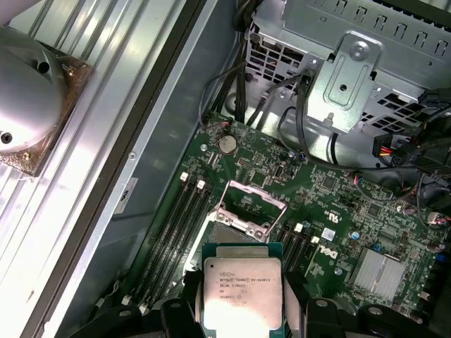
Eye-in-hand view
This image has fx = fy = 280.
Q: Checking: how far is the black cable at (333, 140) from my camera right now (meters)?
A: 0.321 meters, roughly.
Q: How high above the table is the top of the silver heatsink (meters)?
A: It reaches 0.016 meters.
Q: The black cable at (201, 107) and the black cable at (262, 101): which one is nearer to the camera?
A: The black cable at (201, 107) is closer to the camera.
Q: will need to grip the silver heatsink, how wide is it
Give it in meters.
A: Just about 0.048 meters.
